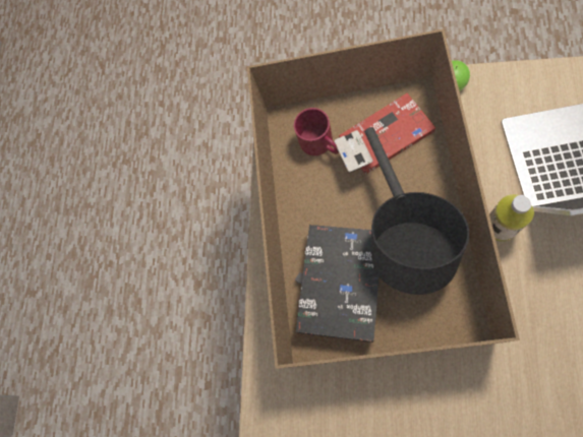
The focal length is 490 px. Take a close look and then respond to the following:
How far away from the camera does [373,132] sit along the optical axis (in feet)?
3.243

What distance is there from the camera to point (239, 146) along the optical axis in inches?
74.03

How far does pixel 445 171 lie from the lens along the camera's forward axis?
104.6 cm

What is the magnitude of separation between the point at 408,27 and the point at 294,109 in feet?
3.324

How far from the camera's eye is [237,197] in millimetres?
1823

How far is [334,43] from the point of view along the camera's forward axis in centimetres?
194.1

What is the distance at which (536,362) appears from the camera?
91.9 centimetres

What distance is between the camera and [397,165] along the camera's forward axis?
3.501 ft

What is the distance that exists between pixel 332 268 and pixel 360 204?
0.168 meters

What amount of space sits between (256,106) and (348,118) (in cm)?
22.5

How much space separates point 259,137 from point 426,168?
1.205 feet

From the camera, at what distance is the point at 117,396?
1689 millimetres

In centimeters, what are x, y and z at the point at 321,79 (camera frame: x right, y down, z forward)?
(6.5, -30.7, 107.1)

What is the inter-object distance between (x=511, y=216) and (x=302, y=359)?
48.4 cm

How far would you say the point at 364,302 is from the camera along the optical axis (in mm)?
946

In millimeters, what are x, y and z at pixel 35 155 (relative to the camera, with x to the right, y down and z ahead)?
(-1064, -261, 2021)

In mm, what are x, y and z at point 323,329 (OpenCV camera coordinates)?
(61, 214, 940)
